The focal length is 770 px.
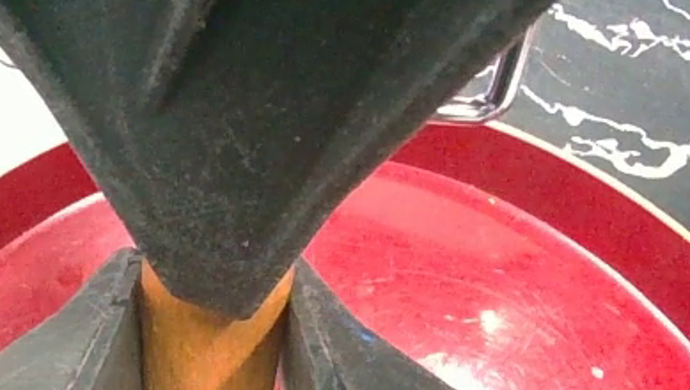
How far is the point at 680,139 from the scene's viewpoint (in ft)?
0.962

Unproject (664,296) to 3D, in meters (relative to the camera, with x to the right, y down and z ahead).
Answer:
(0.096, 0.031, 0.253)

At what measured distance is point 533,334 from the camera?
247mm

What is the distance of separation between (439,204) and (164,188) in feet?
0.590

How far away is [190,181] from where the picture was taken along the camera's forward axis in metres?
0.084

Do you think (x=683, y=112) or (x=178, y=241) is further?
(x=683, y=112)

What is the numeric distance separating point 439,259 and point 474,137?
40 millimetres

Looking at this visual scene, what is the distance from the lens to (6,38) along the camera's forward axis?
6.9 centimetres

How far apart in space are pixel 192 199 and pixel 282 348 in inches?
1.84

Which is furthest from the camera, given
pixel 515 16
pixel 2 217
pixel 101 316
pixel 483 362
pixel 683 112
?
pixel 683 112

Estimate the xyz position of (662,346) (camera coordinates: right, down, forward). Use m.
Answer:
(0.095, 0.046, 0.251)

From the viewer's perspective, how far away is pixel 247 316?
10.5 cm

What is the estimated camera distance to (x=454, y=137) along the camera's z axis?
0.251 m

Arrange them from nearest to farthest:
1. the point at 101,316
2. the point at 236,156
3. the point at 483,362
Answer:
the point at 236,156
the point at 101,316
the point at 483,362

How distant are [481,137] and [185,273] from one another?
167 mm

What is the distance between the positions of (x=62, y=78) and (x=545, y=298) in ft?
0.670

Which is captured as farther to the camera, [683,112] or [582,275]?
[683,112]

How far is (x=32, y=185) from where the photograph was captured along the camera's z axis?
8.40 inches

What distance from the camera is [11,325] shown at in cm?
21.0

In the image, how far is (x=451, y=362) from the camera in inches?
9.35

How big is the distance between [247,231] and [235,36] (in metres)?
0.027

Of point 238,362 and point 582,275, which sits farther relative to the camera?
point 582,275

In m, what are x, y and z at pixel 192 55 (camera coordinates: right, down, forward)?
(-0.015, -0.013, 0.072)
